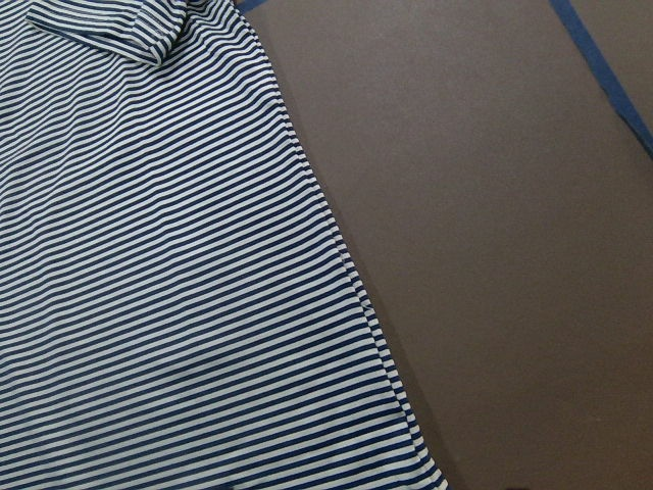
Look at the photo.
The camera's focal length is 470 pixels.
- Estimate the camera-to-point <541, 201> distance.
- 27.3 centimeters.
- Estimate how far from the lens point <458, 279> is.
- 27.8 centimeters.
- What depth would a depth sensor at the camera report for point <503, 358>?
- 26.4 centimeters.
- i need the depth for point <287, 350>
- 29.4 centimeters.
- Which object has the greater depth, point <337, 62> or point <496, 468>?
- Point <337, 62>.
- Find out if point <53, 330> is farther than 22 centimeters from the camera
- Yes.
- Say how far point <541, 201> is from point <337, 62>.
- 16.2 centimeters.
